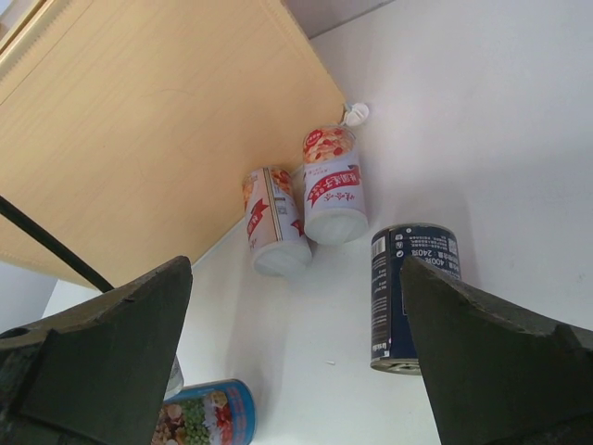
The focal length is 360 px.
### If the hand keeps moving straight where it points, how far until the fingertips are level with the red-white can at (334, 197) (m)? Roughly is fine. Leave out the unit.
0.17

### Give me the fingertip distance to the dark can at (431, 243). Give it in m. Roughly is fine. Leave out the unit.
0.17

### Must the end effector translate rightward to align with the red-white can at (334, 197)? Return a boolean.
True

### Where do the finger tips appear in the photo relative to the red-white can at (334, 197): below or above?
Below

